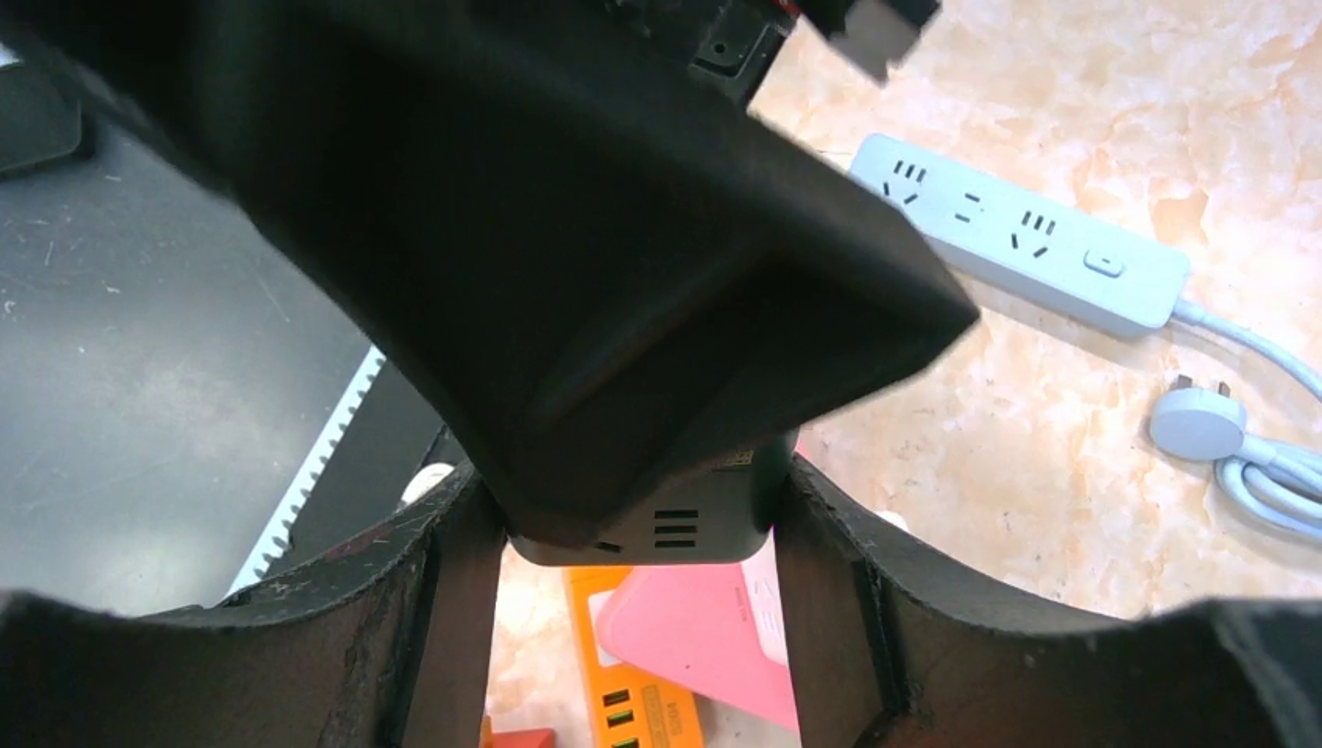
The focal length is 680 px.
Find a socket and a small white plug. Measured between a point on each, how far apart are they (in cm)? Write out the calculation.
Socket: at (1031, 245), depth ≈ 34.2 cm
Small white plug: at (1199, 419), depth ≈ 31.4 cm
Difference in the image plane ≈ 10.9 cm
Depth difference = 34.2 - 31.4 = 2.8 cm
Distance = sqrt(difference in the image plane^2 + depth difference^2) = sqrt(10.9^2 + 2.8^2) = 11.3 cm
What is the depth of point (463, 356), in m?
0.079
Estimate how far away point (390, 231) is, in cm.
6.6
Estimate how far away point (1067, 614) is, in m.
0.071
